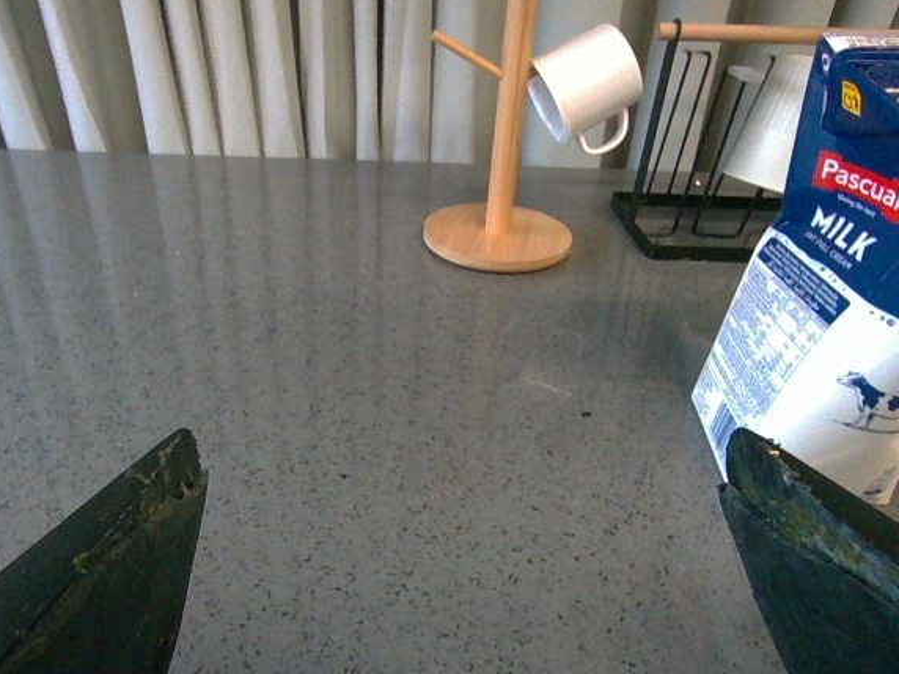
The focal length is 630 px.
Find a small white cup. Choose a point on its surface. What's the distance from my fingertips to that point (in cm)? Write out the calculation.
Where the fingertips would meet: at (451, 439), depth ≈ 10.2 cm
Small white cup: at (585, 85), depth ≈ 45.3 cm
Ahead = object depth − fingertip depth = 45.3 − 10.2 = 35.1 cm
Right of the fingertips ≈ 12.8 cm
Down from the fingertips ≈ -18.2 cm
Distance = √(ahead² + right² + down²) = √(35.1² + 12.8² + (-18.2)²) = 41.6 cm
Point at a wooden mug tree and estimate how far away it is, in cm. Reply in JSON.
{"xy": [506, 95], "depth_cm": 47.0}
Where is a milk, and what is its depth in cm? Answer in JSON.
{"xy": [822, 264], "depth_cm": 26.3}
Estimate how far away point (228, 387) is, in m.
0.355
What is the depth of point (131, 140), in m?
0.764
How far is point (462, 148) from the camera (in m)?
0.732
